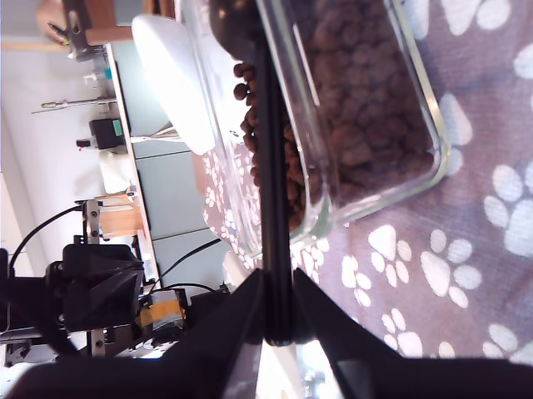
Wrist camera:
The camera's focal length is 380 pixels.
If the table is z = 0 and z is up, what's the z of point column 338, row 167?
5.0 cm
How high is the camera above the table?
11.2 cm
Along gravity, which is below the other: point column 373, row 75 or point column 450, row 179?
point column 450, row 179
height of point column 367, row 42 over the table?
2.5 cm
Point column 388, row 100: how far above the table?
2.3 cm
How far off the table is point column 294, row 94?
6.2 cm
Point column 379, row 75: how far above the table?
2.3 cm
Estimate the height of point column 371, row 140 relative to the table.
3.4 cm
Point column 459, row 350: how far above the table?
0.0 cm
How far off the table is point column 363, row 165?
4.0 cm
